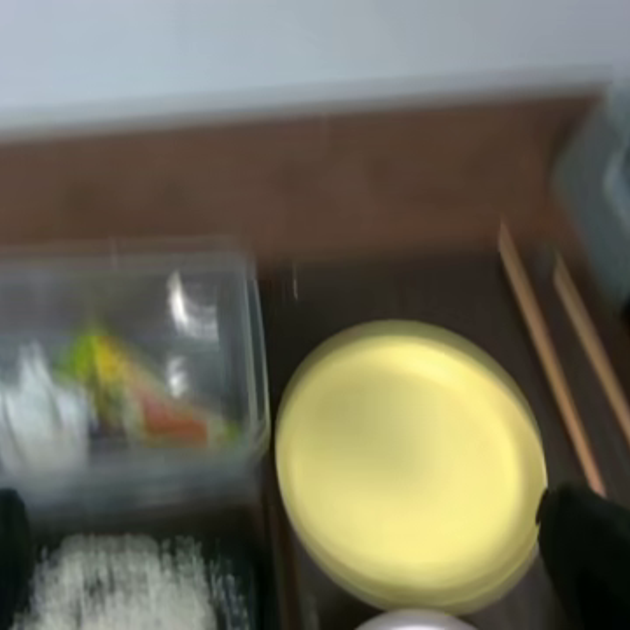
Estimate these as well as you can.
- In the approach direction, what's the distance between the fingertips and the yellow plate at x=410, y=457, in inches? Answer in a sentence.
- The along-axis distance from the fingertips to the yellow plate at x=410, y=457 works out to 9.8 in.
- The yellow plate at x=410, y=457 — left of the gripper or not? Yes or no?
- no
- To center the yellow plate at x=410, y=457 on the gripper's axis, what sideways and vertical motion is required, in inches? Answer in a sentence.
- To center the yellow plate at x=410, y=457 on the tool axis, the gripper moves 3.6 in to the right and 7.7 in down.
